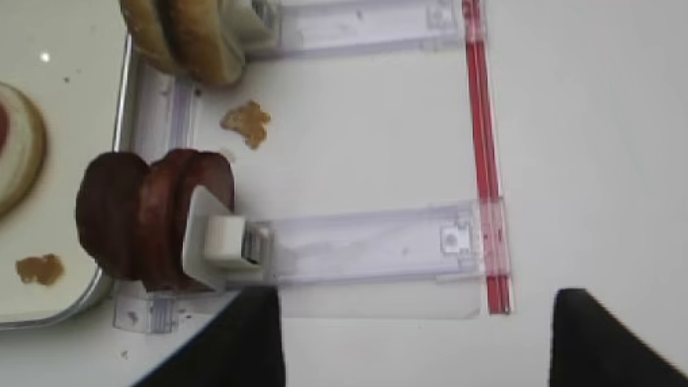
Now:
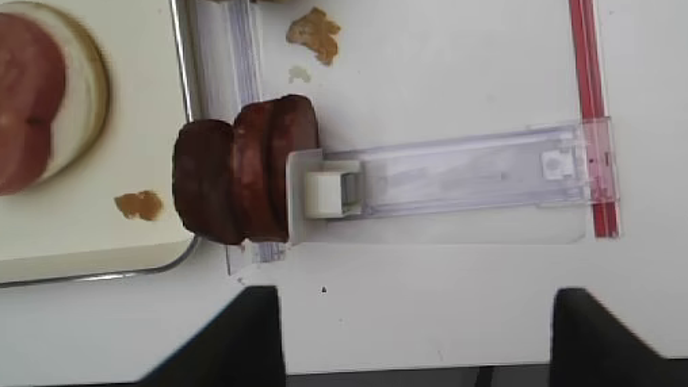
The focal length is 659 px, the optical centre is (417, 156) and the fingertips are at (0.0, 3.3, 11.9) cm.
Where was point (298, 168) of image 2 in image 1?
[204, 207]
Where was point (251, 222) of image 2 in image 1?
[146, 246]
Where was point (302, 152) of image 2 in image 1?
[211, 194]
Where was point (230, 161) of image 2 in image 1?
[140, 190]
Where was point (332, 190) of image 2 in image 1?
[234, 230]
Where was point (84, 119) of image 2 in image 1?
[10, 179]
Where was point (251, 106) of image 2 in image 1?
[172, 151]
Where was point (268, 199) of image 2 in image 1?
[169, 226]
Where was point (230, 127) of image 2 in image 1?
[148, 167]
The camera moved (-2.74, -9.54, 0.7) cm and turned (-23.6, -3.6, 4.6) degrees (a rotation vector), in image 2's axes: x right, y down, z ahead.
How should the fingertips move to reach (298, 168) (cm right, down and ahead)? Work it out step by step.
In image 1: (204, 207)
Lens distortion: small
Corrected for the turn = (204, 207) rotated by (23.6, 3.6, -4.6) degrees = (234, -55)
Disparity in y = -55 - 168 = -223 px
Pixels from centre = -55 - 156 = -211 px
Depth = (focal length · move down - pixels from centre · move ahead) / disparity = (659 · (-9.54) - (-211) · 0.7) / (-223) = (-6286.86 - (-147.7)) / (-223) = -6139.16 / (-223) = 27.5 cm
Right of the camera = (x - centre x) · depth / focal length = (298 - 417) · 27.5 / 659 = -5.0 cm
Down from the camera = (y - centre y) · depth / focal length = (168 - 156) · 27.5 / 659 = 0.5 cm
From the fingertips = (right, down, depth) - fingertips = (-5.0, 0.5, 27.5) - (0.0, 3.3, 11.9) = (-5.0, -2.8, 15.6) cm
Between the fingers? no
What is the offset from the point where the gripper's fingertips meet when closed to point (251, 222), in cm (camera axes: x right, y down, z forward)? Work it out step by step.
In image 1: (146, 246)
Lens distortion: small
Corrected for the turn = (146, 246) rotated by (23.6, 3.6, -4.6) degrees = (185, -9)
Disparity in y = -9 - 222 = -231 px
Pixels from centre = -9 - 156 = -165 px
Depth = (focal length · move down - pixels from centre · move ahead) / disparity = (659 · (-9.54) - (-165) · 0.7) / (-231) = (-6286.86 - (-115.5)) / (-231) = -6171.36 / (-231) = 26.7 cm
Right of the camera = (x - centre x) · depth / focal length = (251 - 417) · 26.7 / 659 = -6.7 cm
Down from the camera = (y - centre y) · depth / focal length = (222 - 156) · 26.7 / 659 = 2.7 cm
From the fingertips = (right, down, depth) - fingertips = (-6.7, 2.7, 26.7) - (0.0, 3.3, 11.9) = (-6.7, -0.6, 14.8) cm
Between the fingers? no
